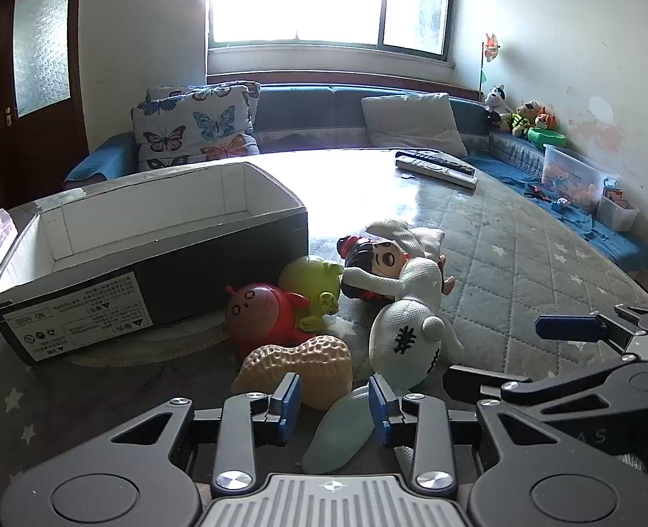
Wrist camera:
Relative to the camera, the pale green toy at pixel (339, 439) sits at a depth of 17.2 centimeters.
Looking through the camera, the table at pixel (517, 270) is about 34.6 centimeters away.
The range from the camera to the spot at (298, 446) is 18.0 centimeters.
Of the two, the spot at (212, 416) and the spot at (444, 299), the one nearest the camera is the spot at (212, 416).
The camera sees the spot at (221, 433) at a depth of 7.7 centimeters.
The spot at (265, 105) is at a depth of 173.6 centimeters.
The camera is separated from the spot at (146, 131) by 142.7 centimeters.
